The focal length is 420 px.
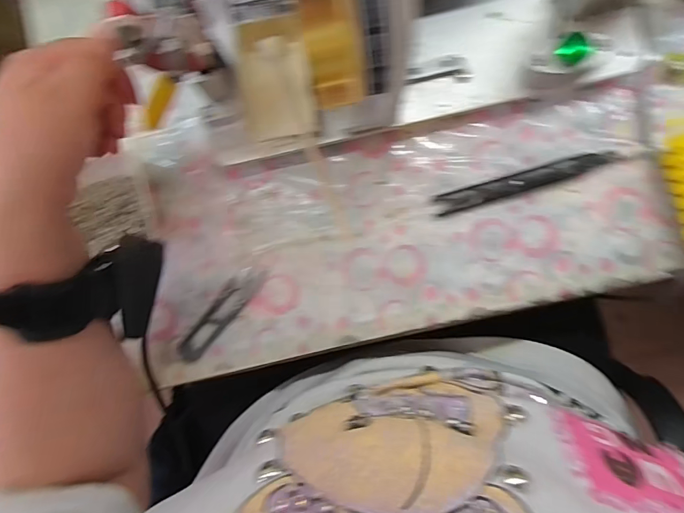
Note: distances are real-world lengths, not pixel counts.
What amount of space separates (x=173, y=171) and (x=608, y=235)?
0.361 metres

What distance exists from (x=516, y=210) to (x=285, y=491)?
0.265 meters

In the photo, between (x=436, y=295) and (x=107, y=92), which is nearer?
(x=107, y=92)

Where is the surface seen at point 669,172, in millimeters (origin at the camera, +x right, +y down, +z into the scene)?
(251, -65, 321)

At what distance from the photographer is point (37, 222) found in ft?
0.741

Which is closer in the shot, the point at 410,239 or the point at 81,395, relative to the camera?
the point at 81,395

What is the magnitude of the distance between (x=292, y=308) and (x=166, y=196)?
0.142 m

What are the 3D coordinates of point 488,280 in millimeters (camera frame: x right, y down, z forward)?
(118, 19, 338)

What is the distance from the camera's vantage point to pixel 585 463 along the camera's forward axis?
0.699ft

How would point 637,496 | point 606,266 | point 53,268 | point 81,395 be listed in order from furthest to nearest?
1. point 606,266
2. point 81,395
3. point 53,268
4. point 637,496

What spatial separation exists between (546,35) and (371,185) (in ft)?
0.581

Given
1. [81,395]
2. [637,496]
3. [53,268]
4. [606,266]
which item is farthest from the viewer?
[606,266]

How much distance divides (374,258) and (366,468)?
16.7 centimetres

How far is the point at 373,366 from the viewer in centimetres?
37.2

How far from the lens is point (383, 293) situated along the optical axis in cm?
34.3

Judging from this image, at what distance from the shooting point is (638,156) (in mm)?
329

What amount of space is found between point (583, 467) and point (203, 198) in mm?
323

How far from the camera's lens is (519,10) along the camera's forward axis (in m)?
0.331

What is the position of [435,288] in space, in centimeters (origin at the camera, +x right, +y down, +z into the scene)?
(7.6, 2.6, 34.2)

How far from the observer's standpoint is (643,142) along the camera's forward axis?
1.089ft

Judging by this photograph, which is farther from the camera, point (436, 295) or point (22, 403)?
point (436, 295)

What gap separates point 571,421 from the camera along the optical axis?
0.244 meters

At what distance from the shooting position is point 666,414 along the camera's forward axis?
2.907 feet
